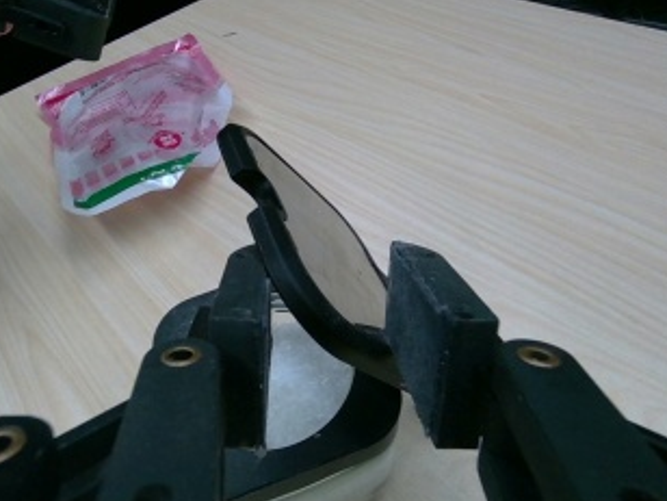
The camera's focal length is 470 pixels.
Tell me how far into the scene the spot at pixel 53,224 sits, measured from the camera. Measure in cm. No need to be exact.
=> Approximately 32 centimetres.
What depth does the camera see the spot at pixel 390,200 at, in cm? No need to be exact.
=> The spot at pixel 390,200 sits about 32 centimetres away.
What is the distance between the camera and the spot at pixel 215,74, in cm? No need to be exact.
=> 40 centimetres.
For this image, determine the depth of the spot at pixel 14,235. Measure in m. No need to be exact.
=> Around 0.32 metres.
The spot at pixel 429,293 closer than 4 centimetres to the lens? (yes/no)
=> no
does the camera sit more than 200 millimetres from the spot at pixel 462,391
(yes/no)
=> no
